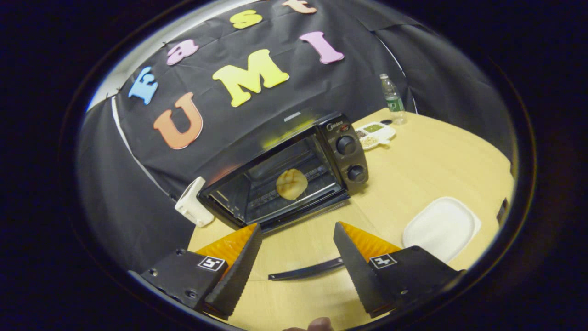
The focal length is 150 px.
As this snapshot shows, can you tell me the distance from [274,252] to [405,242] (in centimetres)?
26.4

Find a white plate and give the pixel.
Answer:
(442, 227)

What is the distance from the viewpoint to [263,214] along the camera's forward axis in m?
0.313

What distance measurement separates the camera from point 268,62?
583mm

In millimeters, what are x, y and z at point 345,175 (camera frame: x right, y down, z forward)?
(99, 15, 280)

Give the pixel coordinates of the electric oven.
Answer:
[294, 170]

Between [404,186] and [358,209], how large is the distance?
119 mm

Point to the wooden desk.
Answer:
(426, 161)

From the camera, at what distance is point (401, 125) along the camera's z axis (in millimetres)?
411

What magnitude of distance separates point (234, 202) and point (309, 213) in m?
0.169

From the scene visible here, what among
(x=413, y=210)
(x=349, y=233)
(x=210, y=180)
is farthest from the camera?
(x=210, y=180)

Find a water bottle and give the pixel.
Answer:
(392, 99)

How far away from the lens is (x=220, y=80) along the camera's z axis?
0.578 meters

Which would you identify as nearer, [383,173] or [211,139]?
[383,173]

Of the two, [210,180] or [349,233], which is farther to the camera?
[210,180]

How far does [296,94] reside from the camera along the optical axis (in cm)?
67.2

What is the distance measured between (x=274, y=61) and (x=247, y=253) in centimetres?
88.5

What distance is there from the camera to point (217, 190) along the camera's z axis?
0.820 ft

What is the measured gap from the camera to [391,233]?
193mm

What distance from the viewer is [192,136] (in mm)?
629

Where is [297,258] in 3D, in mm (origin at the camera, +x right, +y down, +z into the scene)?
(5, 199, 240)
